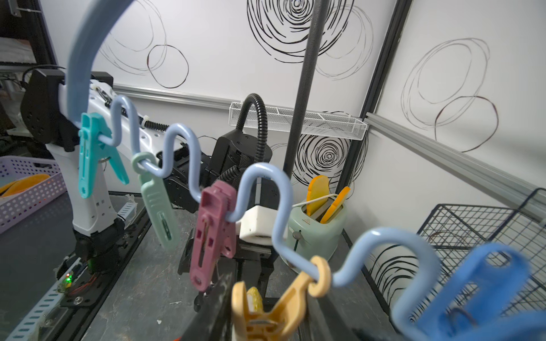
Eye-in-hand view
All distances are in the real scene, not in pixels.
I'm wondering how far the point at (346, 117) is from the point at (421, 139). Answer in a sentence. The actual distance between the point at (421, 139) and the point at (346, 117) is close to 262 mm.
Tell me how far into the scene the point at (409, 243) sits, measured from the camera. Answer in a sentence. Looking through the camera, the point at (409, 243) is about 61 mm away.
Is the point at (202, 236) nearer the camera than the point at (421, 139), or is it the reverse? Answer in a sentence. In this photo, of the point at (202, 236) and the point at (421, 139), the one closer to the camera is the point at (202, 236).
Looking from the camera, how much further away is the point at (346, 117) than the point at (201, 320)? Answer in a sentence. The depth of the point at (346, 117) exceeds that of the point at (201, 320) by 622 mm.
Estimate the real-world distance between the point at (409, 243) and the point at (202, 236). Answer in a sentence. The Euclidean distance from the point at (409, 243) to the point at (202, 236) measures 84 mm.
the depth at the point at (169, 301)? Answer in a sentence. The point at (169, 301) sits 459 mm from the camera.
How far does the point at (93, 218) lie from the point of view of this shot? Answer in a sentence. Along the camera's viewing axis, the point at (93, 218) is 414 mm out.
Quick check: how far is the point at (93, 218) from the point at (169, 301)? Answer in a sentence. The Euclidean distance from the point at (93, 218) to the point at (169, 301) measures 245 mm.
